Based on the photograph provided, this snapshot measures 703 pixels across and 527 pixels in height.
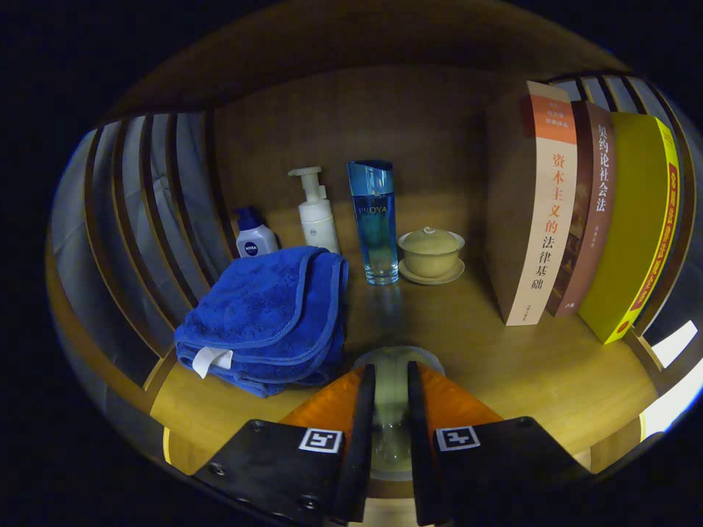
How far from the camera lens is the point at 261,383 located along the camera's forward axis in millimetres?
170

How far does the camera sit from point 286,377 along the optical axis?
0.536 feet

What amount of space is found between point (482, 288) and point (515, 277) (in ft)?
0.26

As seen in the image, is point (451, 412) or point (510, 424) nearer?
point (510, 424)

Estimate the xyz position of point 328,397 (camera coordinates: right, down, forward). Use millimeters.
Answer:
(-14, 74, 99)

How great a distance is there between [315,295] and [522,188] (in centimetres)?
22.2

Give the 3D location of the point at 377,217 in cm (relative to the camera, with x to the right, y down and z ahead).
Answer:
(2.8, -5.8, 25.9)

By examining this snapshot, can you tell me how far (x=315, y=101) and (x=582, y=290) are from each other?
0.45 metres

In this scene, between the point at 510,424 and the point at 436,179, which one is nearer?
the point at 510,424

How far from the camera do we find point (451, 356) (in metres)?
0.19

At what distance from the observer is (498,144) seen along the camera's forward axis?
0.712ft

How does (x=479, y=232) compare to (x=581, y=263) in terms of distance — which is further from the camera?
(x=479, y=232)

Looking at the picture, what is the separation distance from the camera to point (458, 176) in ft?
0.99

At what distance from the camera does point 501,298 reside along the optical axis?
23.3 cm

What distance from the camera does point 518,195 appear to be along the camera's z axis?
18.2 cm

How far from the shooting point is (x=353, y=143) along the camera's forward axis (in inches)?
11.73

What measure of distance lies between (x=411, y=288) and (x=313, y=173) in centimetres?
21.6

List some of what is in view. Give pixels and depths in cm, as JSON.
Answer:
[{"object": "white pump bottle", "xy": [315, 212], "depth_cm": 31.3}, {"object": "small blue-capped bottle", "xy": [255, 234], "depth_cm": 33.1}, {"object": "folded blue towel", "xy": [265, 322], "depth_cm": 19.2}, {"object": "tall blue bottle", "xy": [375, 223], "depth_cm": 26.3}, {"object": "wooden tabletop", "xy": [536, 366], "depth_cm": 15.3}]
